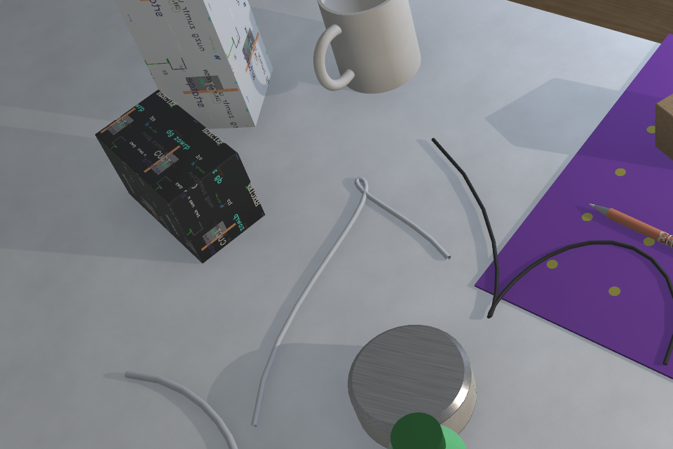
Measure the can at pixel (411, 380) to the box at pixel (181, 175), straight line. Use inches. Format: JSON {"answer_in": 9.9}
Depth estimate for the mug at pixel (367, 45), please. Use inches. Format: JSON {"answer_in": 35.0}
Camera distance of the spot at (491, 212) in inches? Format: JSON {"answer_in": 32.0}
